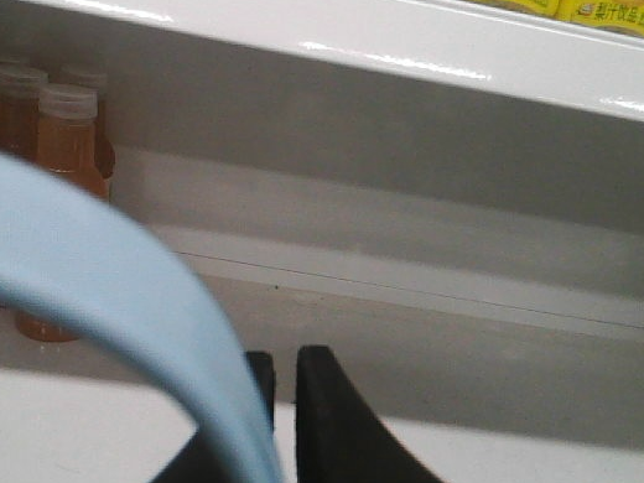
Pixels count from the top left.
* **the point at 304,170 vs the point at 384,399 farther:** the point at 304,170
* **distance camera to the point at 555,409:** 56.1 cm
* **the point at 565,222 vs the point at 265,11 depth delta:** 40.7 cm
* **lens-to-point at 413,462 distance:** 7.9 cm
